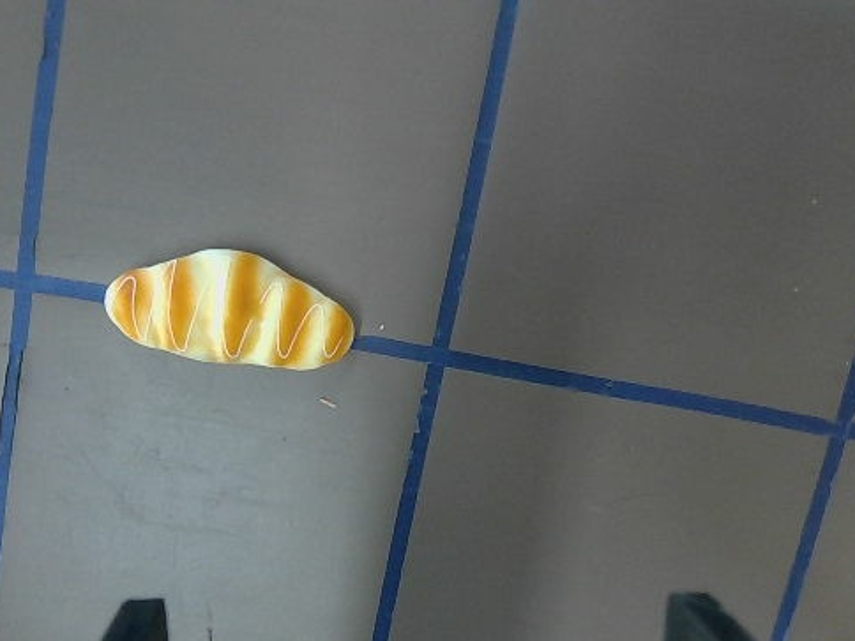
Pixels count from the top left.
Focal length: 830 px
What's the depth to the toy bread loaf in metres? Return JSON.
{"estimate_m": 0.433}
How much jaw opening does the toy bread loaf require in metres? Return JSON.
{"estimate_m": 0.059}
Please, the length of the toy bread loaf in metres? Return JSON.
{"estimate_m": 0.130}
